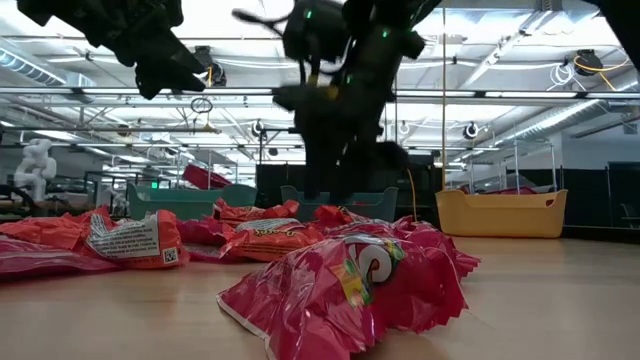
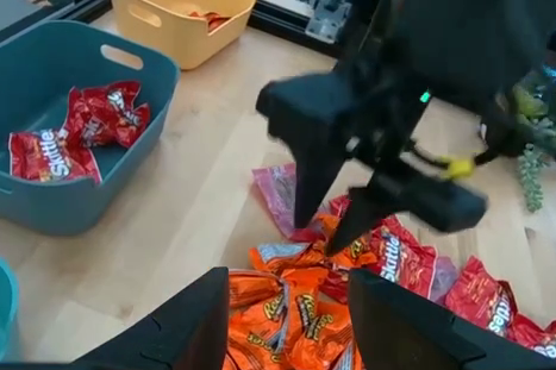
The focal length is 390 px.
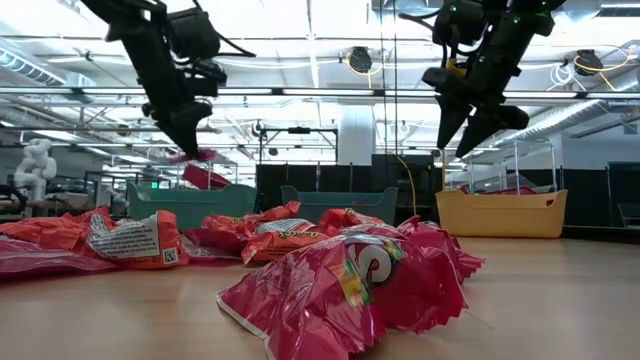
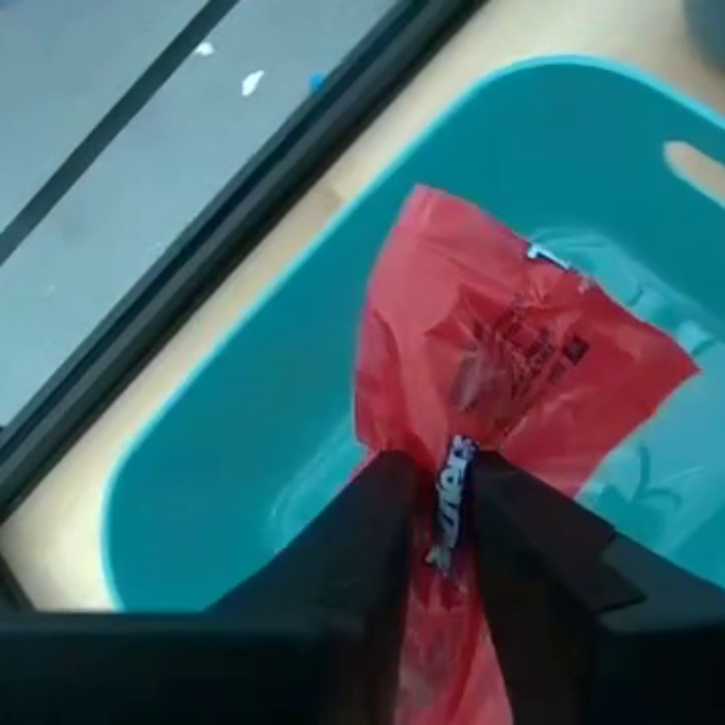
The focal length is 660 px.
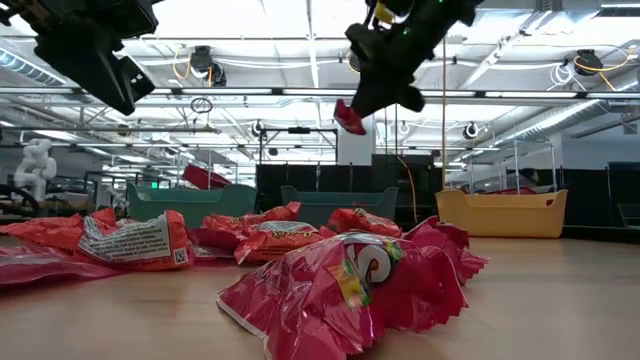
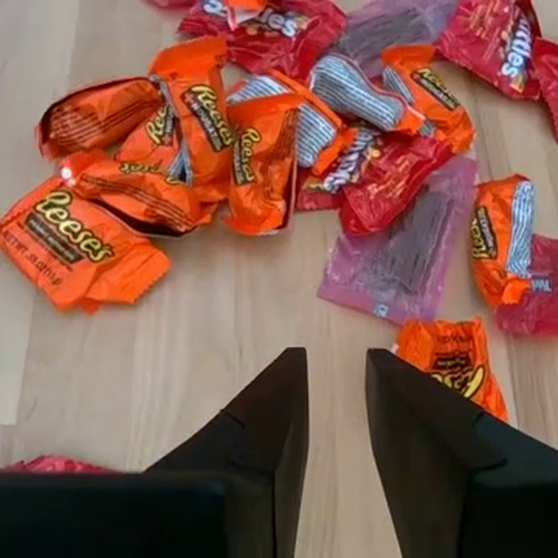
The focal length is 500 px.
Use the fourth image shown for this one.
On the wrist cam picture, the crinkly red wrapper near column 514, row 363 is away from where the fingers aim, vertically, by 2.0 centimetres up.
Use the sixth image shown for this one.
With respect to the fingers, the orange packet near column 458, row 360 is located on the right.
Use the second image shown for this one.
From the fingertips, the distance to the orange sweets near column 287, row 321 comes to 19.2 centimetres.
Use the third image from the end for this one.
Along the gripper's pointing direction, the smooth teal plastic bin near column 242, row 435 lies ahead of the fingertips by 10.2 centimetres.
